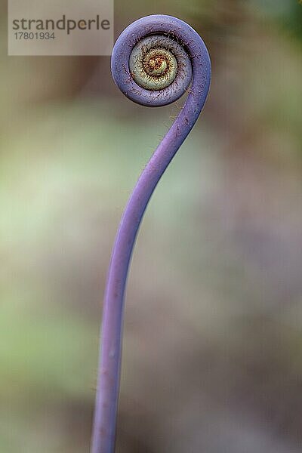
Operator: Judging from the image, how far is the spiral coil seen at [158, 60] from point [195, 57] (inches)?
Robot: Approximately 0.4 inches
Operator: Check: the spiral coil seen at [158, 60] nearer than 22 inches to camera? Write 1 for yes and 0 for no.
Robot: 1
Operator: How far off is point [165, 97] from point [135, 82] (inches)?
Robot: Approximately 0.3 inches
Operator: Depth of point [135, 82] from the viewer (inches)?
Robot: Approximately 10.0 inches
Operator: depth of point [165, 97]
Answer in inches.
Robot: Approximately 10.0 inches
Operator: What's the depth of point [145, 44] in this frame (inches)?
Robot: Approximately 9.9 inches
